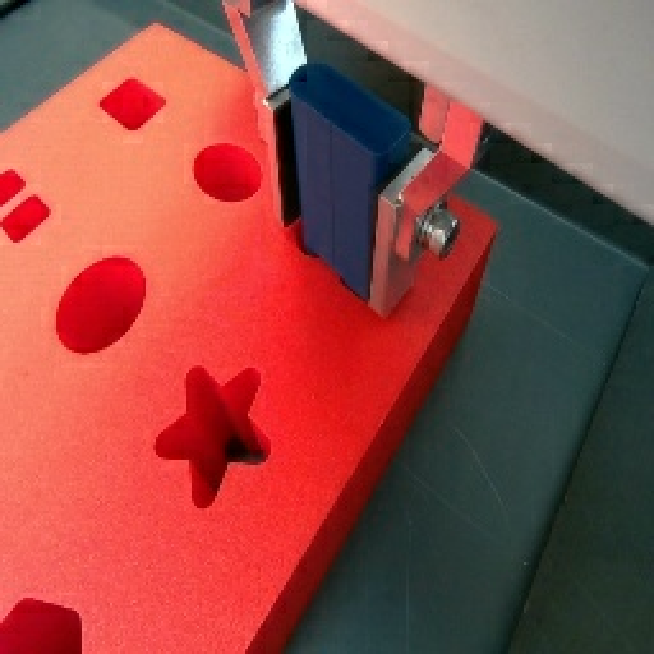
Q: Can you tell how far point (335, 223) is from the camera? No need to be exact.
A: 5 inches.
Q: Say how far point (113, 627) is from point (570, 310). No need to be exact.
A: 8 inches.
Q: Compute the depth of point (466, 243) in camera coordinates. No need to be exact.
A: 6 inches.
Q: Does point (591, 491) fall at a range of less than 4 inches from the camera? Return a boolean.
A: False
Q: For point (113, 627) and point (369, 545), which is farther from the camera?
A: Point (369, 545).
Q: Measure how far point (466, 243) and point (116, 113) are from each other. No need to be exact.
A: 8 inches.
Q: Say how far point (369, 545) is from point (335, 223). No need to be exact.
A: 4 inches.
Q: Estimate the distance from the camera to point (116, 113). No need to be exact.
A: 9 inches.
